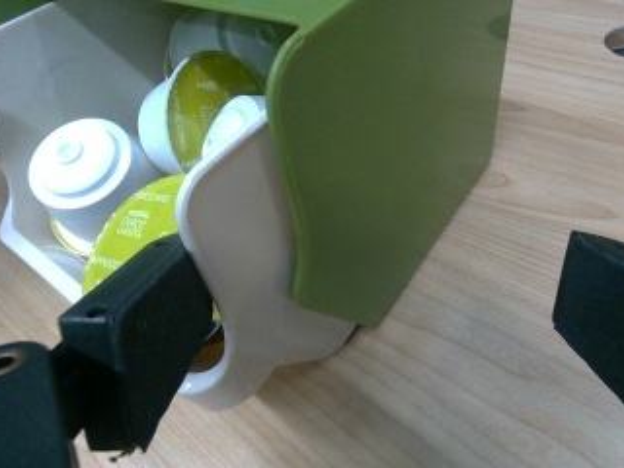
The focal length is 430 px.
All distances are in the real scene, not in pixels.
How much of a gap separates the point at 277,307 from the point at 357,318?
2.12 inches

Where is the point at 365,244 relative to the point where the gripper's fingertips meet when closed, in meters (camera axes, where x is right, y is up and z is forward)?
(0.001, 0.003, 0.026)

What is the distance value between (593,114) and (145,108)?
0.240 meters

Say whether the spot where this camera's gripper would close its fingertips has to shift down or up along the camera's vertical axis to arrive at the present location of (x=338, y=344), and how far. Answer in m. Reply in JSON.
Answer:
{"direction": "down", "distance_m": 0.038}

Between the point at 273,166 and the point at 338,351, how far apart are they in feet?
0.343

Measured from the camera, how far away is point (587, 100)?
0.243 metres

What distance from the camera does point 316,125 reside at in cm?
9.5

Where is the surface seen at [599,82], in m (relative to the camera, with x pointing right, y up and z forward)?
(0.180, 0.095, 0.252)

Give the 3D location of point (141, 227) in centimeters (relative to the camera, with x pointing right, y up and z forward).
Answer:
(-4.3, 0.2, 11.1)

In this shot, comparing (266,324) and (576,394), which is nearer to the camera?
(266,324)

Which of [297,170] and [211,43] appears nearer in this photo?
[297,170]

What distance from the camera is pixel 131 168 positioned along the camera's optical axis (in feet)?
0.549

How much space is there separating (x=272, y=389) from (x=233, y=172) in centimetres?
11.9

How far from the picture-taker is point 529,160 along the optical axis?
22.2 centimetres

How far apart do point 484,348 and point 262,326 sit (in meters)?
0.101

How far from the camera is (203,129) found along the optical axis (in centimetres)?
16.6

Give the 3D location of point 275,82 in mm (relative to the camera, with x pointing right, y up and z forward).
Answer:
(-7, 29, 81)

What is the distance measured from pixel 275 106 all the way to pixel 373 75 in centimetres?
3.5

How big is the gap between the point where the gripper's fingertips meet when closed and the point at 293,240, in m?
0.022

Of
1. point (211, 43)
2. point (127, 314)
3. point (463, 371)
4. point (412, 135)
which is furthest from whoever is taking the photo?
point (211, 43)

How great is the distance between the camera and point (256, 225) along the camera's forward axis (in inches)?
3.56

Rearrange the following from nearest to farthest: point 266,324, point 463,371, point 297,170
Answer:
point 297,170, point 266,324, point 463,371

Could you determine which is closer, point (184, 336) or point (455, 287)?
point (184, 336)

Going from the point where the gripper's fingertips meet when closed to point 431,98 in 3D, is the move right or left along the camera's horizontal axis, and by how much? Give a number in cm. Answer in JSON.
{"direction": "right", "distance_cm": 2.3}

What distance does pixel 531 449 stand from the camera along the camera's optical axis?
5.45 inches

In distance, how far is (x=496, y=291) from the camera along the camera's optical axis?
0.583ft

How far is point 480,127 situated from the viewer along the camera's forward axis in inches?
7.44
